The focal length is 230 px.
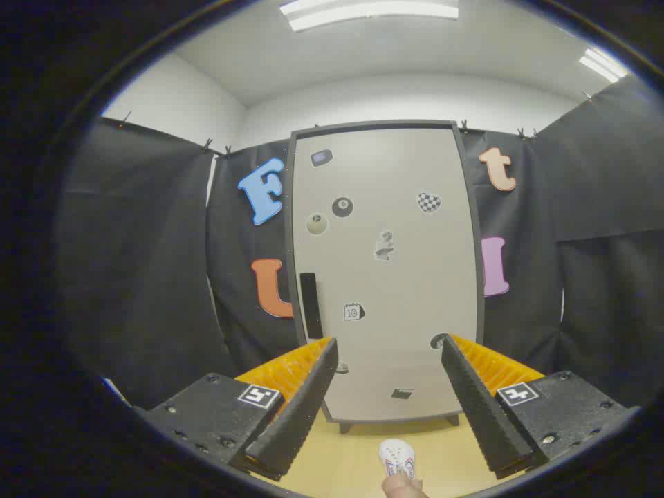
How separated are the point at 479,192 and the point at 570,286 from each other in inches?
28.10

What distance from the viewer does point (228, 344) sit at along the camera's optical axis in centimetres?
121.0

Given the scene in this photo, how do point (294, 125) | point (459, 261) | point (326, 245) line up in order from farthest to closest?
1. point (294, 125)
2. point (326, 245)
3. point (459, 261)

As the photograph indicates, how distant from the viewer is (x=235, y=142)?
189.1 cm

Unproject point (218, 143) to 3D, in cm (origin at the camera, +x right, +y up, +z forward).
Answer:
(-112.0, 110.2, 170.1)

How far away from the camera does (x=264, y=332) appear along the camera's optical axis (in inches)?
44.97

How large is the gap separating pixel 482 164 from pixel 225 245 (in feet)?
5.051

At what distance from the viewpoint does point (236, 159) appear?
51.31 inches

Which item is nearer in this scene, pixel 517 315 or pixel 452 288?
pixel 452 288

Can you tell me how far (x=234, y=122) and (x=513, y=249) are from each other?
2664 mm

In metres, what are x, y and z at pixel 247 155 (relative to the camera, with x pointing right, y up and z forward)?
(-0.567, 0.671, 1.265)

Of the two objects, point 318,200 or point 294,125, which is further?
point 294,125

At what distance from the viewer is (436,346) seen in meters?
0.372

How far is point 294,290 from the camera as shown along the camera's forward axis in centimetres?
45.0

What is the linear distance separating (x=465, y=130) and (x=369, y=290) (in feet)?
4.123

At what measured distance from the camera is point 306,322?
0.435m

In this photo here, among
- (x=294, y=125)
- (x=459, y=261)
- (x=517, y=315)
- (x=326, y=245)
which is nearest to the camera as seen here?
(x=459, y=261)

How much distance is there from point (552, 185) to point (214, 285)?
186.1cm

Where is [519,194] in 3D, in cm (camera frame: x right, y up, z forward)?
(91.9, 34.3, 82.2)

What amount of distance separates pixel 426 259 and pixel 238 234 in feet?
3.703

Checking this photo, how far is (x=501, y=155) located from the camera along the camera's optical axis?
85.9 centimetres

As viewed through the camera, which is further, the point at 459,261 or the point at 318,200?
the point at 318,200

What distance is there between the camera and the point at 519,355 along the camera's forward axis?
2.584 ft
